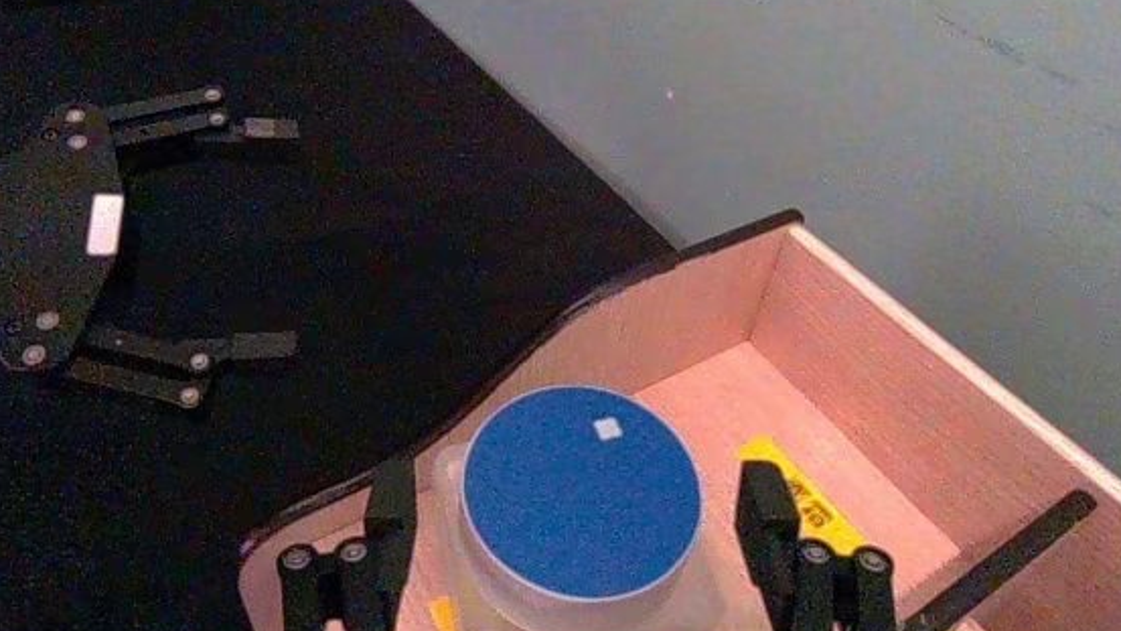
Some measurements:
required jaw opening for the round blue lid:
46 mm
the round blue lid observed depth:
155 mm
